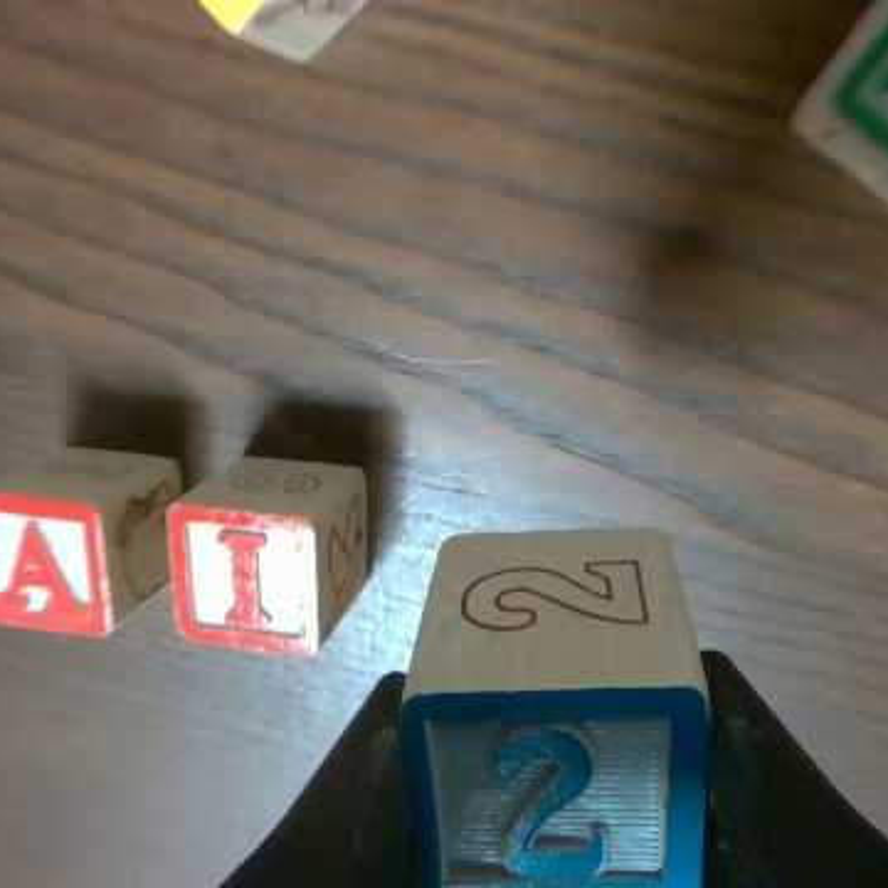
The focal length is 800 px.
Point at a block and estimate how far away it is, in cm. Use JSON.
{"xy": [553, 694], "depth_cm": 7.5}
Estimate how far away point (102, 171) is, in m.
0.17
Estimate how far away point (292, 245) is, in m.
0.16
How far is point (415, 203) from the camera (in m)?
0.16
